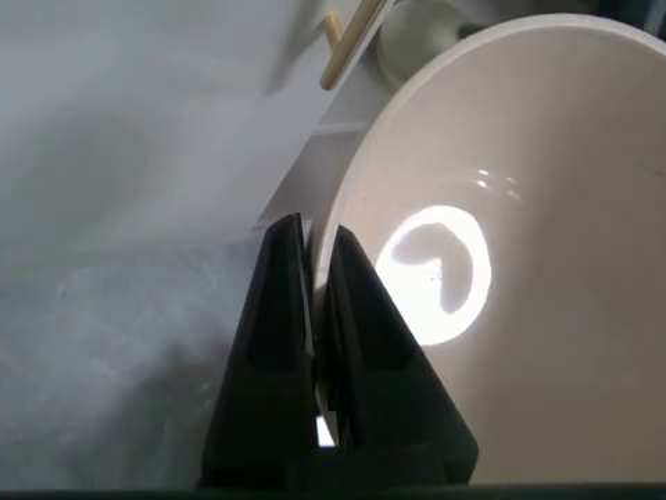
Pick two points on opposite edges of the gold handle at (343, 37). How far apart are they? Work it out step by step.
True span ≈ 2.3 cm
Endpoints: (323, 25), (358, 46)
Apparent span = sqrt((358 - 323)^2 + (46 - 25)^2) = 41 px
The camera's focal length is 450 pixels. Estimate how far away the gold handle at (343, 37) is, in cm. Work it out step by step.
Depth = focal length * true span / apparent span = 450 * 2.3 / 41 = 25.2 cm
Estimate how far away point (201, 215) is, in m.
0.55
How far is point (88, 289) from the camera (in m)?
0.73
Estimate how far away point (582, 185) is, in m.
0.16
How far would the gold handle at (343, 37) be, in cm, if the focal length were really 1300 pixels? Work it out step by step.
Depth = focal length * true span / apparent span = 1300 * 2.3 / 41 = 72.9 cm
